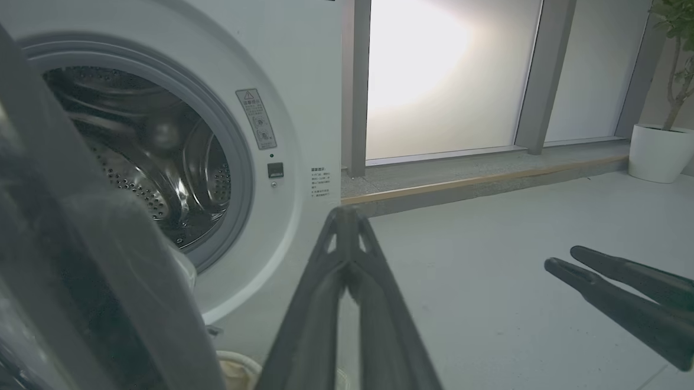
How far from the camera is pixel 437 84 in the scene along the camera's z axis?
147.6cm

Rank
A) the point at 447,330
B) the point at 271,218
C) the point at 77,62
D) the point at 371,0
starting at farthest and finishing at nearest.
the point at 371,0 > the point at 447,330 > the point at 271,218 > the point at 77,62

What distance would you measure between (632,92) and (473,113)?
1426mm

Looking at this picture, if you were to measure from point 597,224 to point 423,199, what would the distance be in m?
0.743

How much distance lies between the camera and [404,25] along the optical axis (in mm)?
1303

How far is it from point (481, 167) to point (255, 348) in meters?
1.410

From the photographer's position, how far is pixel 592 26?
161.4cm

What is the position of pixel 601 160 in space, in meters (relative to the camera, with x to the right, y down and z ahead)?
(1.526, -0.207, 1.672)

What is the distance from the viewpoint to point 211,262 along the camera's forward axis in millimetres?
436

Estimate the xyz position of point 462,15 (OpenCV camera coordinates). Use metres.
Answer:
(0.556, -0.874, 1.352)

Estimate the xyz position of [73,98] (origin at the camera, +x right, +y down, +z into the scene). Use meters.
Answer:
(-0.547, -0.193, 0.565)

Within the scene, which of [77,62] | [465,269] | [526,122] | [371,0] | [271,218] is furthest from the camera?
[526,122]

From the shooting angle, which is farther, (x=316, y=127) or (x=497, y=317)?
(x=497, y=317)

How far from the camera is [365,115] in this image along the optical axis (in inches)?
54.30

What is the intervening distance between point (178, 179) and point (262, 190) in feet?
1.328

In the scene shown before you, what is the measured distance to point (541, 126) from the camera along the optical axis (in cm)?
162.6

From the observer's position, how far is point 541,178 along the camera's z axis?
1561 millimetres

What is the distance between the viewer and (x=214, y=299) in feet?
1.512

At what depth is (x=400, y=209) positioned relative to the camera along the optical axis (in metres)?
1.353

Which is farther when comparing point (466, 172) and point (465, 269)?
point (466, 172)

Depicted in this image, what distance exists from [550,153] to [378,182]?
120.3 cm

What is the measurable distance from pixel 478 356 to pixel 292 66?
727 millimetres

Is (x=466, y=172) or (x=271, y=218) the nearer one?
(x=271, y=218)
